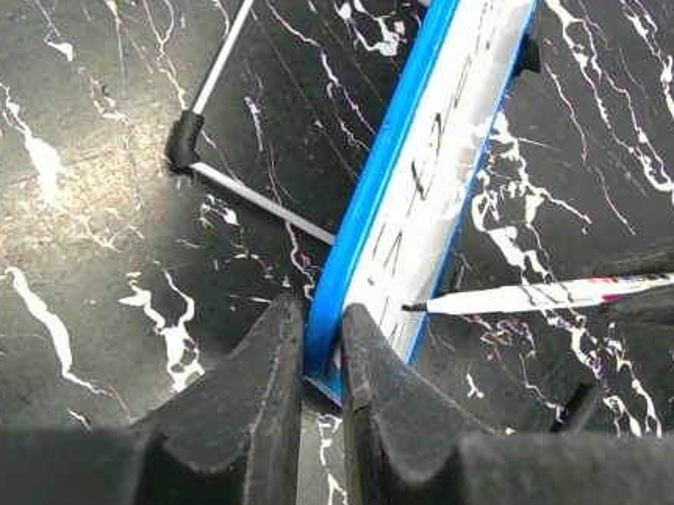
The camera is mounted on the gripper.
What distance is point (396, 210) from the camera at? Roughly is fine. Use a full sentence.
From the lens, point (396, 210) is about 161 mm away.

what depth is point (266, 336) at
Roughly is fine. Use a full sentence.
From where the picture was taken, point (266, 336) is about 117 mm away.

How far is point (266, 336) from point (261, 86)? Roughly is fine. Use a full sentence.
Point (261, 86) lies at a distance from point (266, 336) of about 240 mm.

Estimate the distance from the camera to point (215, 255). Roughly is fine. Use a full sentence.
The distance from the camera to point (215, 255) is 317 mm.

